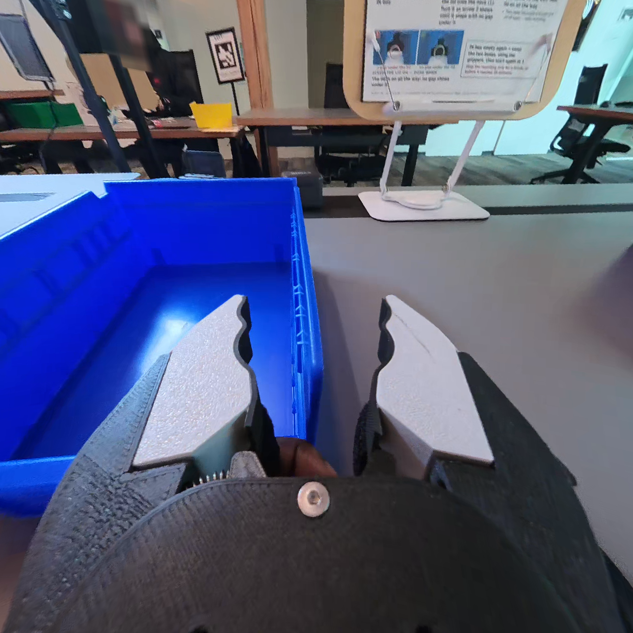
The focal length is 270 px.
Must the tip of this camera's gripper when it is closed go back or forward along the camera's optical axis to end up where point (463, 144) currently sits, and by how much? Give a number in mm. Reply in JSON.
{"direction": "forward", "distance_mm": 4047}

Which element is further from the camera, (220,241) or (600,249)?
(600,249)

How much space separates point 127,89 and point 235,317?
153.8cm

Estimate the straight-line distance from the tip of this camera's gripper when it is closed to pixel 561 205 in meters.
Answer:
0.682

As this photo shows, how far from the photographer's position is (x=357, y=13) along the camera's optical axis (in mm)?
359

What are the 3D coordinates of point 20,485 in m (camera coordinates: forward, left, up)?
(0.109, 0.122, -0.070)

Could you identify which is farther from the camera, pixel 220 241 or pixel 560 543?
pixel 220 241

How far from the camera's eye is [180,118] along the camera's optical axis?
1834mm

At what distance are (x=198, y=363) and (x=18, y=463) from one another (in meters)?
0.102

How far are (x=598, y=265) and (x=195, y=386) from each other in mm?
516

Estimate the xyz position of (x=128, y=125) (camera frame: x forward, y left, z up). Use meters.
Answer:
(1.508, 1.070, 1.084)

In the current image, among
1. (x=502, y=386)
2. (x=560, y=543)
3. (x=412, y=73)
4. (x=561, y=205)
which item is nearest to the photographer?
(x=560, y=543)

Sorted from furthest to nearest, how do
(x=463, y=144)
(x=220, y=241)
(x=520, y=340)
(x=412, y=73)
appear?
(x=463, y=144) → (x=412, y=73) → (x=220, y=241) → (x=520, y=340)

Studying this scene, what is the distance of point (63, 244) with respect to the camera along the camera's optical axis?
0.228m

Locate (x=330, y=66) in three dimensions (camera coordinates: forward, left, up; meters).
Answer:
(1.912, -0.101, 1.801)

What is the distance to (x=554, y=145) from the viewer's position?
2.846m

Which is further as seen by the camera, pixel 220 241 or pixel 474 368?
pixel 220 241

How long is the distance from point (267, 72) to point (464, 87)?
2.354 m

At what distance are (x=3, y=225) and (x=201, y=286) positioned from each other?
1.014 ft

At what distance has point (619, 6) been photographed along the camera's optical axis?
10.822 ft

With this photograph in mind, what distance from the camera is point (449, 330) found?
0.867 ft

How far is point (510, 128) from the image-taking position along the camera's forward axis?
4.056 metres

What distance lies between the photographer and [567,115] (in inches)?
154.00

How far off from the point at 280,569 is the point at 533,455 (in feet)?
0.190

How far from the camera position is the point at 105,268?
0.272 m

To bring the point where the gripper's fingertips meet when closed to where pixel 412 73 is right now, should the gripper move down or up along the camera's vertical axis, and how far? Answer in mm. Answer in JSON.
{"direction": "up", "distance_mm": 346}

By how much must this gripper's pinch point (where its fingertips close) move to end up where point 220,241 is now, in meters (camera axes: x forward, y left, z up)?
(0.198, 0.123, 0.087)
